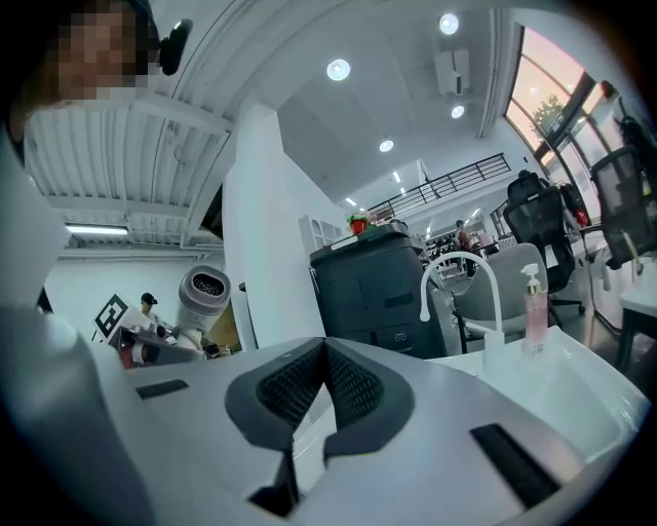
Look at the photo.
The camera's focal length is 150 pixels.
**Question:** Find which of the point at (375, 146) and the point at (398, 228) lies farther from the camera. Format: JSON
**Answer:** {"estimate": "point at (375, 146)"}

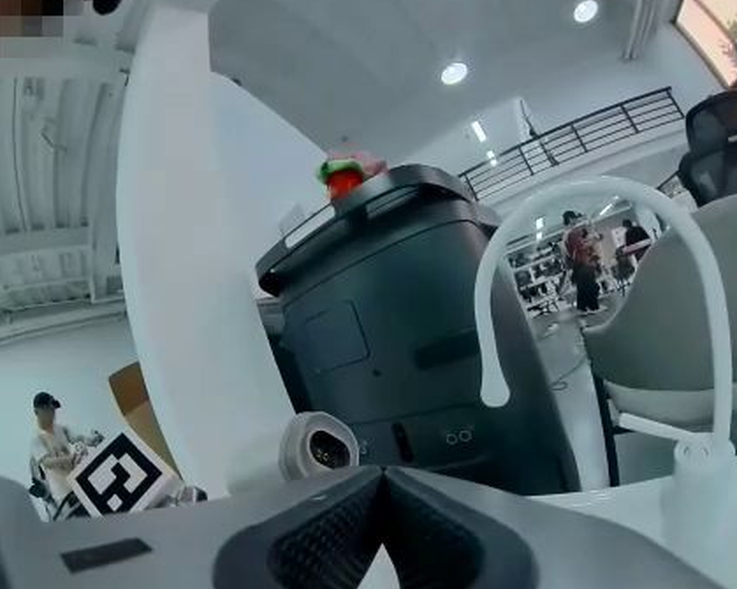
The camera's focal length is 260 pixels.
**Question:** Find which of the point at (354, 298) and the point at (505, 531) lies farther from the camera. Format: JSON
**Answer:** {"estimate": "point at (354, 298)"}

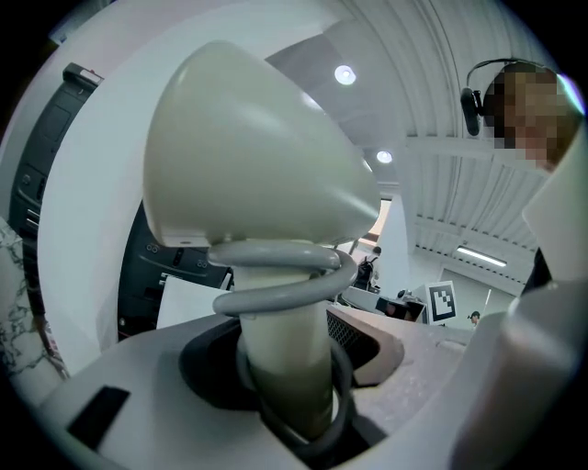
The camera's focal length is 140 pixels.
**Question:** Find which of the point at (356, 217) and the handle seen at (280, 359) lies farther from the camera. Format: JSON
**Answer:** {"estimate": "point at (356, 217)"}

